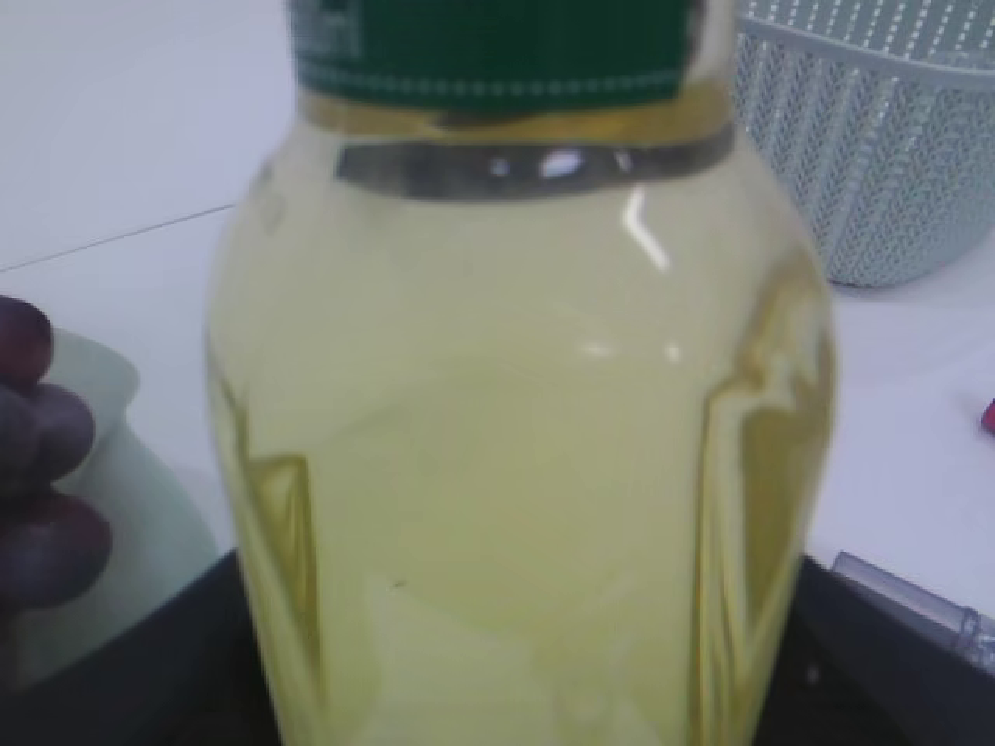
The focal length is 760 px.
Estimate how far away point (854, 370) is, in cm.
26.8
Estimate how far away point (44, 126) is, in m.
0.39
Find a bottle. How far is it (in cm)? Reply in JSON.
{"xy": [520, 334], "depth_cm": 28.8}
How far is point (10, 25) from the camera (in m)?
0.51
